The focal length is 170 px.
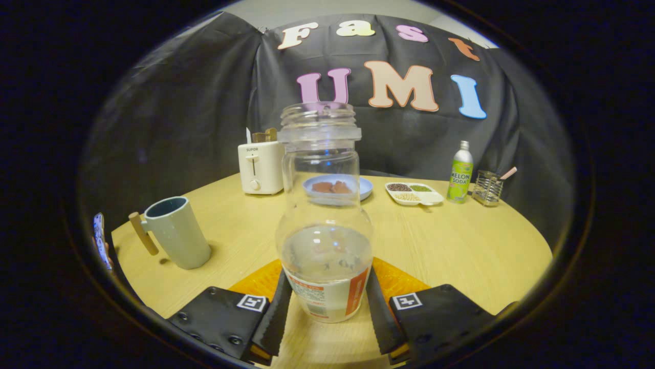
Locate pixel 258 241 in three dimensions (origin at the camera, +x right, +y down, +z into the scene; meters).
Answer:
(-0.132, 0.104, 0.274)

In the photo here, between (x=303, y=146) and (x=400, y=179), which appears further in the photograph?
(x=400, y=179)

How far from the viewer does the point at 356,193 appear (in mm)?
91

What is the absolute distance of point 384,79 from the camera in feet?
2.133

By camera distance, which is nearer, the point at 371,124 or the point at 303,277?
the point at 303,277

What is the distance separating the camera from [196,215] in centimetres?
34.6

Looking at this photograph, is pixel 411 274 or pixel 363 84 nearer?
pixel 411 274

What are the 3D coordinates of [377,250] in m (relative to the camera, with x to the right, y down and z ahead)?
(0.074, 0.109, 0.247)

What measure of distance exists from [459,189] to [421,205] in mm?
144

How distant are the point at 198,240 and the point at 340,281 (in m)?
0.236

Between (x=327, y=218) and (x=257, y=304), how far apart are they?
2.69 inches

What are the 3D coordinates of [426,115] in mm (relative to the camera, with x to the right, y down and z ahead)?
(468, -430, 652)

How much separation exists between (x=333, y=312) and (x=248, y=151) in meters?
0.498

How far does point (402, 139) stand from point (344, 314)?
2.720 feet

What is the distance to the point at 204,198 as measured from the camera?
18.63 inches

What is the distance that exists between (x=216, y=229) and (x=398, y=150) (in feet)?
2.680

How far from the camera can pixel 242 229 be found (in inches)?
12.05

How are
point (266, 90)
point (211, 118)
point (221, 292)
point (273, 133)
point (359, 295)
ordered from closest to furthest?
point (221, 292) → point (359, 295) → point (273, 133) → point (211, 118) → point (266, 90)

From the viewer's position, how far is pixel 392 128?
738 mm

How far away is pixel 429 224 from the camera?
308 millimetres

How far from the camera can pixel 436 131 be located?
26.04 inches

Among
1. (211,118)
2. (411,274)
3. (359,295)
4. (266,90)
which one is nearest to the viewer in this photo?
(359,295)

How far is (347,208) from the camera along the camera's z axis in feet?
0.290
